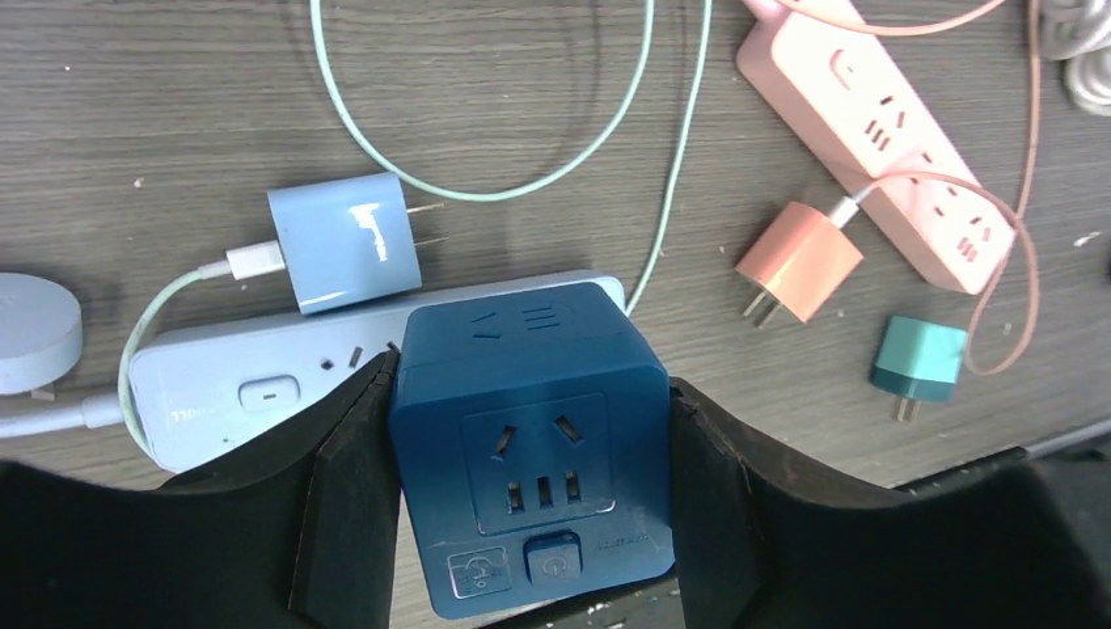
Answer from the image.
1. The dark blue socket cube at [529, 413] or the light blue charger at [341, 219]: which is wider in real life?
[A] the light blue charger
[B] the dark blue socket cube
B
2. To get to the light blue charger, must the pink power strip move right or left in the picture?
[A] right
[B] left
B
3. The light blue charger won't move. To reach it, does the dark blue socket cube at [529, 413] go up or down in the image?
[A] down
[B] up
B
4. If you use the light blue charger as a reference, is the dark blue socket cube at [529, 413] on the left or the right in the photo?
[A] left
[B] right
B
